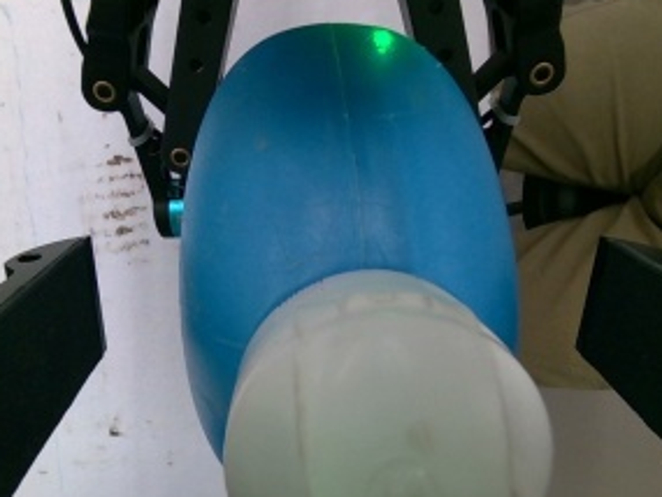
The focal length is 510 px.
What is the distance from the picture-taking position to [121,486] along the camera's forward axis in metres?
0.33

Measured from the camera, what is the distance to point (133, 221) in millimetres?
318

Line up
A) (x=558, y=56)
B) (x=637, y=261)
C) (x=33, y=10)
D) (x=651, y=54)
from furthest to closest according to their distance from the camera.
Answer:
(x=651, y=54), (x=33, y=10), (x=558, y=56), (x=637, y=261)

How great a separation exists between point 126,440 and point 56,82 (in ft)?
0.79

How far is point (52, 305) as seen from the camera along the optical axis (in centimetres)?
7.9

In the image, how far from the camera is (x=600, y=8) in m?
0.45

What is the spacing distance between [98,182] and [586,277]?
41.4 cm

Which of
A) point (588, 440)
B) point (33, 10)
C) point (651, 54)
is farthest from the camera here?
point (588, 440)

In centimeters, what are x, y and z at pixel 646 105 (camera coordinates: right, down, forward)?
(26.8, -12.2, 44.6)

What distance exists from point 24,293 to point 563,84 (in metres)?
0.48

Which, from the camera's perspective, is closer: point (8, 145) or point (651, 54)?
point (8, 145)

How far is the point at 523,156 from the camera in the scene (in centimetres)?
49.9

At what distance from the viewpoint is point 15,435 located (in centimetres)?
6.9

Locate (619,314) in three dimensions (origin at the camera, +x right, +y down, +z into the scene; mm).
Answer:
(52, 12, 94)

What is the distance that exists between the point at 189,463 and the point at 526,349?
0.31 m

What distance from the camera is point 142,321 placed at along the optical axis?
32.3 cm

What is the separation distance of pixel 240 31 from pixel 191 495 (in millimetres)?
307

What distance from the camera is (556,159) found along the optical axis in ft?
1.61

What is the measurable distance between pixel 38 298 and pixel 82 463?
31.3 cm

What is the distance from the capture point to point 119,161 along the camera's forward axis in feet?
1.03

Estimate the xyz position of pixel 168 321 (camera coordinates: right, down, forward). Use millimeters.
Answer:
(-107, 48, 324)

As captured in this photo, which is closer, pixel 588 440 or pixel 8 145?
pixel 8 145

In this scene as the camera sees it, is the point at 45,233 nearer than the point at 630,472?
Yes
